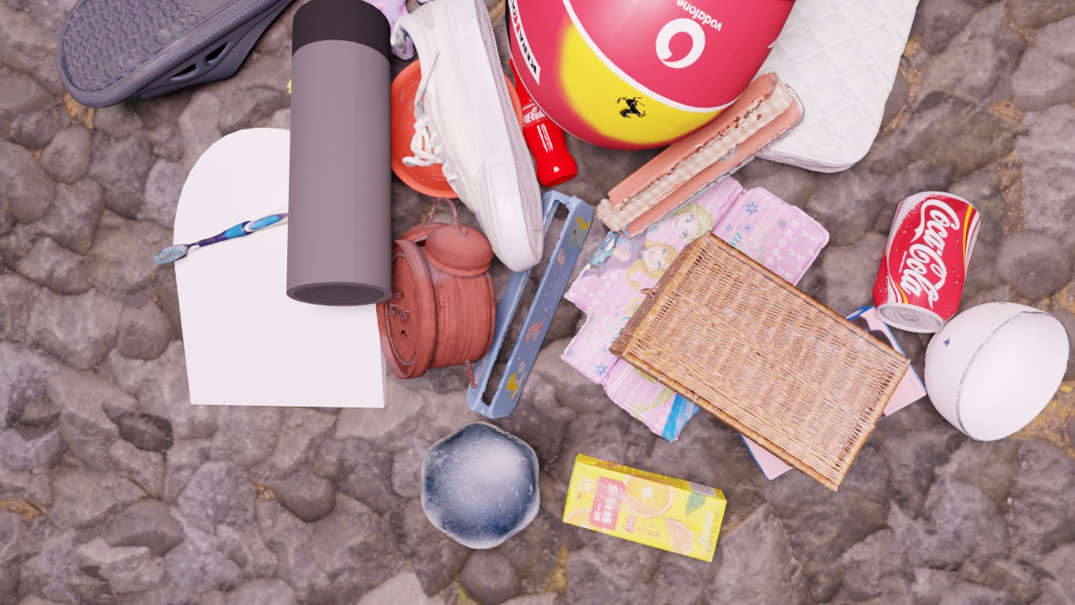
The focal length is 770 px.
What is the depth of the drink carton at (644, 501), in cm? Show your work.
Endpoints: (568, 485), (721, 528)
True span ≈ 14.0 cm
Apparent span = √((721 − 568)² + (528 − 485)²) = 159 px
Distance = focal length × true span ÷ apparent span = 770 × 14.0 ÷ 159 = 67.8 cm
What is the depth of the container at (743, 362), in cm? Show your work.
Endpoints: (649, 288), (874, 429)
True span ≈ 20.9 cm
Apparent span = √((874 − 649)² + (429 − 288)²) = 266 px
Distance = focal length × true span ÷ apparent span = 770 × 20.9 ÷ 266 = 60.5 cm
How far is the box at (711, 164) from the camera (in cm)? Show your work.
Endpoints: (609, 228), (791, 90)
True span ≈ 19.0 cm
Apparent span = √((791 − 609)² + (228 − 90)²) = 228 px
Distance = focal length × true span ÷ apparent span = 770 × 19.0 ÷ 228 = 64.2 cm
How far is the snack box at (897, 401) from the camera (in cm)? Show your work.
Endpoints: (744, 443), (902, 348)
True span ≈ 16.1 cm
Apparent span = √((902 − 744)² + (443 − 348)²) = 184 px
Distance = focal length × true span ÷ apparent span = 770 × 16.1 ÷ 184 = 67.4 cm
